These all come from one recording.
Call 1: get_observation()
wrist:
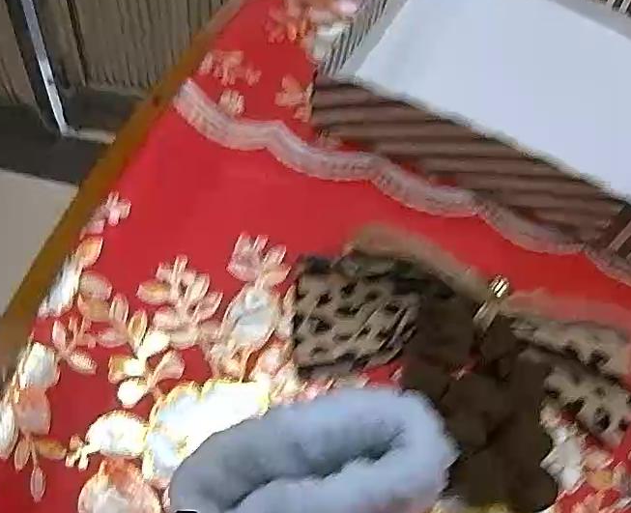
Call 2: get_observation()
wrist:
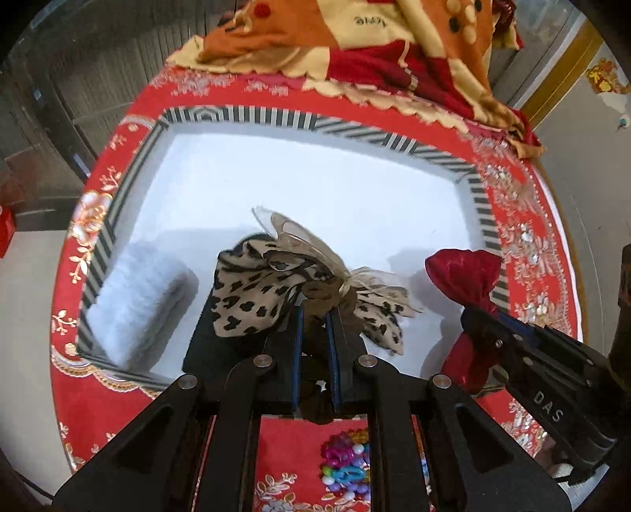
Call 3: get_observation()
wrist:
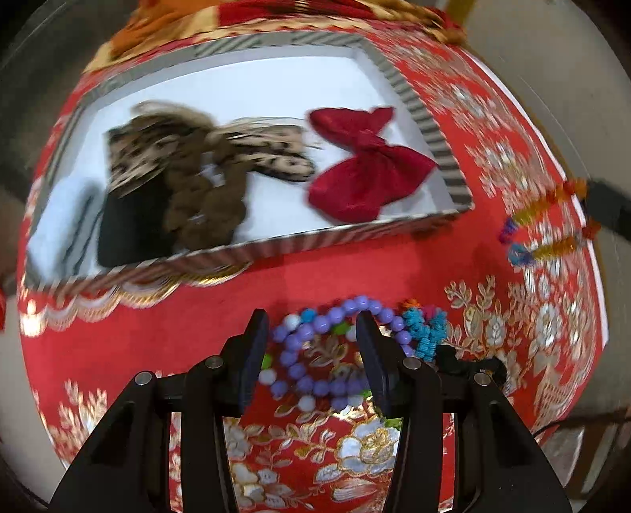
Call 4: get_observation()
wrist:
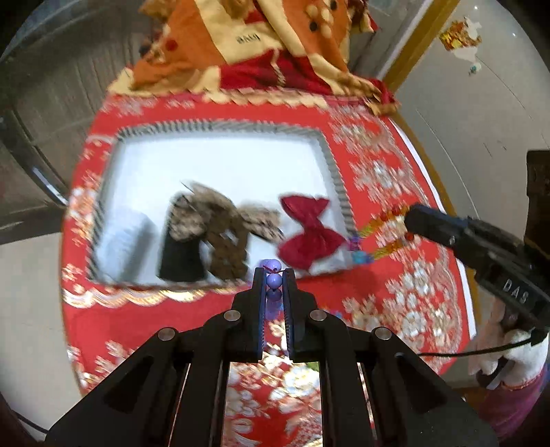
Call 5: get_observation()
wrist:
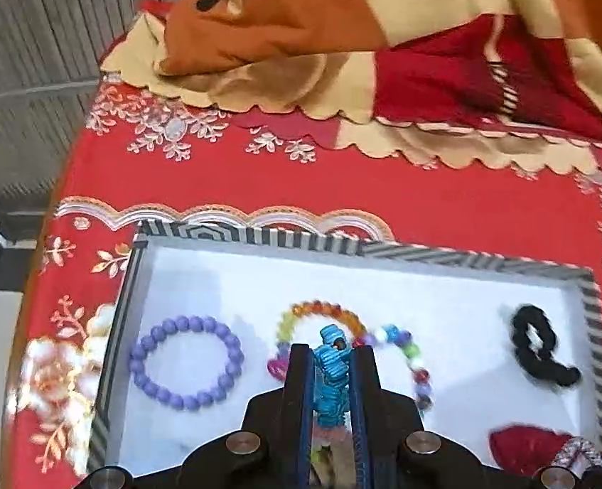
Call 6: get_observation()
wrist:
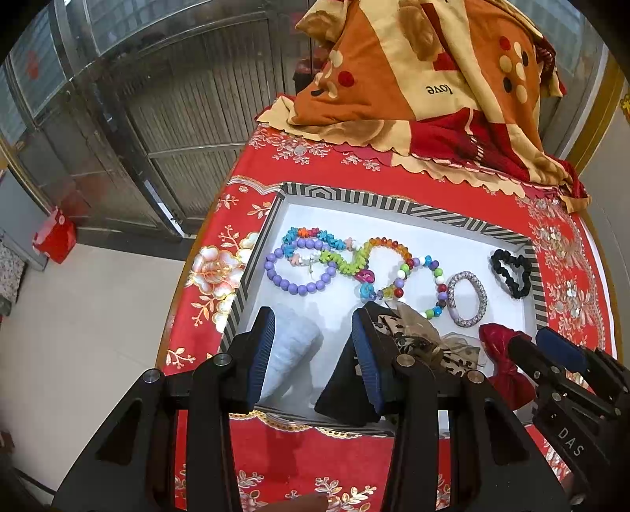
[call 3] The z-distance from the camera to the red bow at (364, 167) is 5.8 inches.
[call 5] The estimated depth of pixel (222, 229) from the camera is 11.1 inches.
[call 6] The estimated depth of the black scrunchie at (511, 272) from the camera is 9.3 inches.
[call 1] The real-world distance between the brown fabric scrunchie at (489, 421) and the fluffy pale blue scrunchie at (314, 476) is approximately 2.4 inches.
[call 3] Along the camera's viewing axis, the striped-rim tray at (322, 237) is 4.8 inches out.
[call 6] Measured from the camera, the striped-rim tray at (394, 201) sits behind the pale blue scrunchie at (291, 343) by 2.7 inches.
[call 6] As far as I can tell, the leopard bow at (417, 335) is 6.3 inches from the camera.
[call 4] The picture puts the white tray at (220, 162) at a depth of 11.7 inches.
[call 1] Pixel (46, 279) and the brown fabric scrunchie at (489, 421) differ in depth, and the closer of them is the brown fabric scrunchie at (489, 421).
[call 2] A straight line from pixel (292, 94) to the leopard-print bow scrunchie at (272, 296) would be 10.3 inches long.
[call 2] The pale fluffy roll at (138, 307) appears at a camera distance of 4.6 inches.
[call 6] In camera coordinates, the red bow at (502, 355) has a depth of 7.0 inches.
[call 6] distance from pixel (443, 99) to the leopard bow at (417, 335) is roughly 16.5 inches
